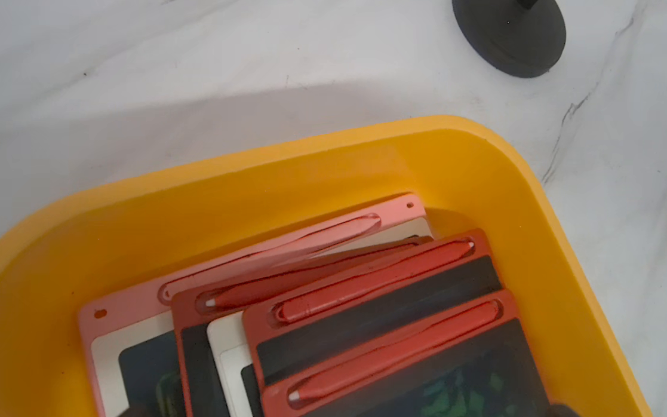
> What distance is point [510, 2] from the camera at? [metres] Reply in plain English.
Around 0.335 m.
> Camera-to-point [360, 222] range? [metres] Reply in plain English.
The depth is 0.223 m.
> how far apart point [360, 222] and point [529, 141]
[metres] Reply in plain English.
I get 0.177 m.
> How far away from the viewer does point [344, 280] sit? [metres] Reply in plain English.
Looks like 0.191 m.
> How much distance separates the camera from point [325, 214]? [metres] Reply in plain English.
Maybe 0.223 m.
> What distance separates point [510, 2] from point [325, 214]? [metres] Reply in plain English.
I get 0.256 m.
> Give me the range from the camera to point [152, 334]. [metres] Reply in plain English.
Close to 0.177 m.
